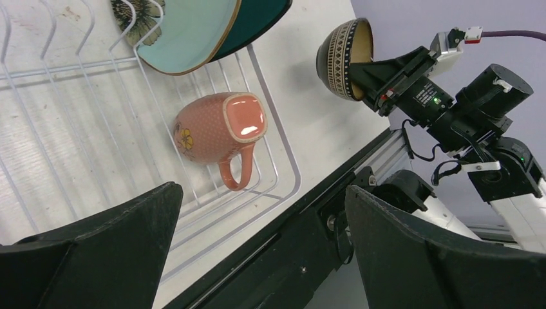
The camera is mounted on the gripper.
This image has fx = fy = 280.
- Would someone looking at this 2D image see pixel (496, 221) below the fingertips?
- yep
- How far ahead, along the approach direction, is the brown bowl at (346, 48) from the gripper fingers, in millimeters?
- about 256mm
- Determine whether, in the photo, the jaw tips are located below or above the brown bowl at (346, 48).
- below
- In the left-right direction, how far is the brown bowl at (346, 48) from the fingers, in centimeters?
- 9.9cm right
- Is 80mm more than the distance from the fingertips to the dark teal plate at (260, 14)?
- nope
